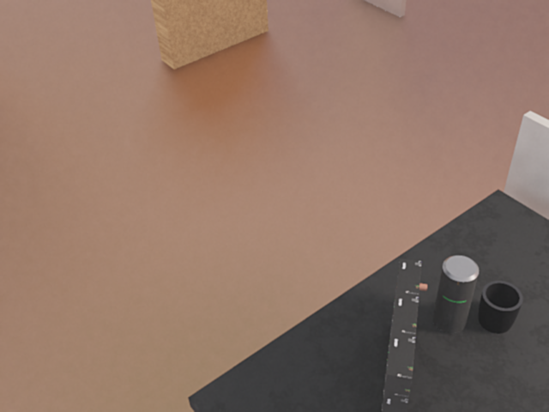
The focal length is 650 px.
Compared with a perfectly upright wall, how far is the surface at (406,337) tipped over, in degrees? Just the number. 90
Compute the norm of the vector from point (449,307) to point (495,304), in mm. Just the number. 116
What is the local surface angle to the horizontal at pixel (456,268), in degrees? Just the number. 0
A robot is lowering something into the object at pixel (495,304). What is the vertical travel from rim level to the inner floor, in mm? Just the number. 56
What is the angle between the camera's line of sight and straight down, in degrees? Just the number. 48
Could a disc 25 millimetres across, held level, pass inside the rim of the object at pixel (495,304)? Yes
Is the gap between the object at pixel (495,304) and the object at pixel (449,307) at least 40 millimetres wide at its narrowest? No
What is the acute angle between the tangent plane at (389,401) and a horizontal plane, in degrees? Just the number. 90
